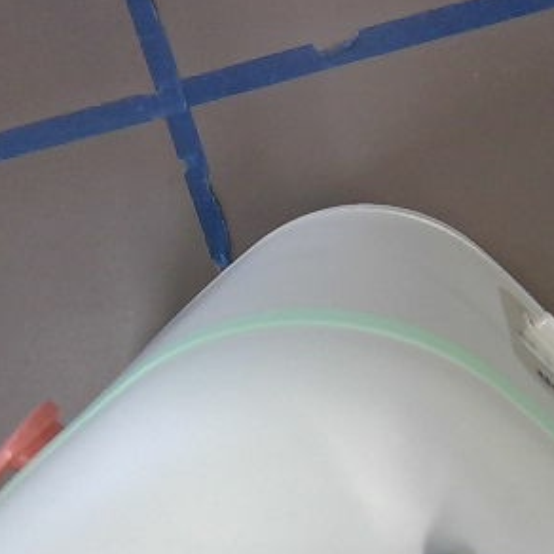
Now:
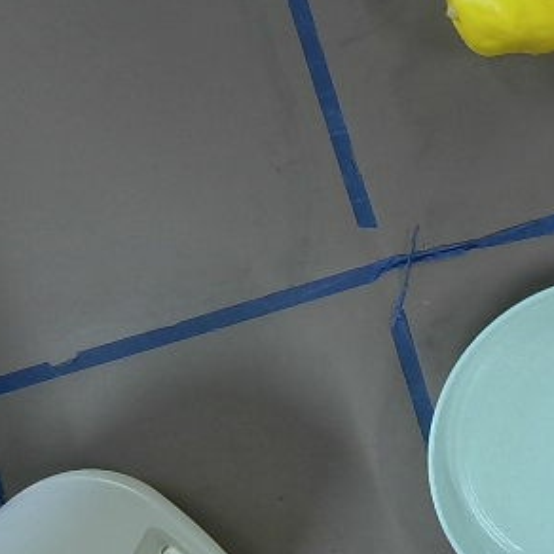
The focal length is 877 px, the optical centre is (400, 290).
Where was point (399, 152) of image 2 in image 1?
out of view
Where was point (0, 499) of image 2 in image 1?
[228, 255]
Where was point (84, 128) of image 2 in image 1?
out of view
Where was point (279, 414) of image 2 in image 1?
out of view
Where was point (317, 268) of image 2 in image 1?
out of view
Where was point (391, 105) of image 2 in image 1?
out of view
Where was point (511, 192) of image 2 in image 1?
out of view
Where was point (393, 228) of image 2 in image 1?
out of view
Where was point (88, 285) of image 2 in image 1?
out of view
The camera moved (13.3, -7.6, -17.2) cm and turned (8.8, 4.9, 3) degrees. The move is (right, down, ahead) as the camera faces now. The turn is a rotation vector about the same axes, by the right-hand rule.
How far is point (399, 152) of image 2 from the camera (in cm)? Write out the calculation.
Match in image 1: out of view, so can't triangulate
Estimated depth ≈ 46.6 cm
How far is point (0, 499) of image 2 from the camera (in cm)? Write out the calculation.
Match in image 1: (228, 255)
Lens distortion: small
Without the rotation = (228, 255) rotated by (-8.8, -4.9, -3) degrees = (149, 402)
Disparity in x = 149 - 0 = 149 px
Pixels from centre = 149 - 400 = -251 px
Depth = (focal length · move right - pixels from centre · move ahead) / disparity = (877 · 13.3 - (-251) · (-17.2)) / 149 = (11664.1 - 4317.2) / 149 = 7346.9 / 149 = 49.3 cm
